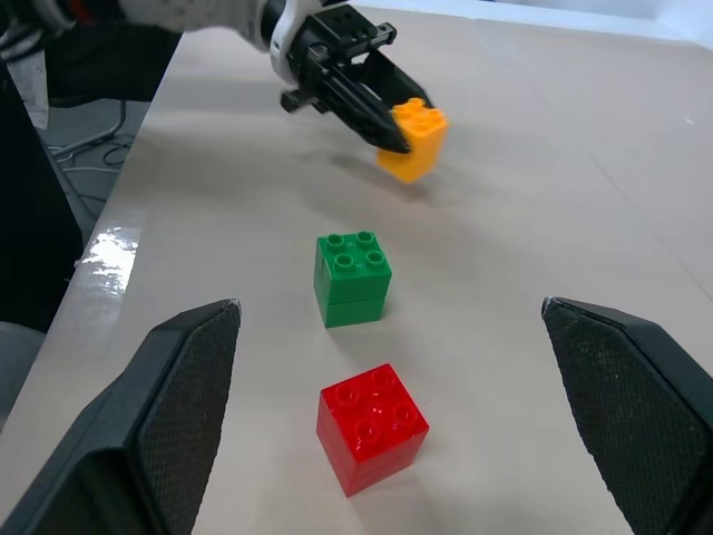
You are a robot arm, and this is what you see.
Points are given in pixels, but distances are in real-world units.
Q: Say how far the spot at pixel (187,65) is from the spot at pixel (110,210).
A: Roughly 8.6in
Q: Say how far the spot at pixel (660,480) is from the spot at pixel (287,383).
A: Roughly 6.6in
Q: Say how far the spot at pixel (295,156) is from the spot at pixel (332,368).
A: Roughly 7.3in
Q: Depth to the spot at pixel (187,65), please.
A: Roughly 16.8in
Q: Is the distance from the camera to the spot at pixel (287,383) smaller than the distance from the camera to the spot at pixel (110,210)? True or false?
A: True
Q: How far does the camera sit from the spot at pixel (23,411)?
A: Roughly 7.4in
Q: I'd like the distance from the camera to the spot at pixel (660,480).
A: Roughly 2.6in
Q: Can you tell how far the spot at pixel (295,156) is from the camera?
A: Roughly 13.5in
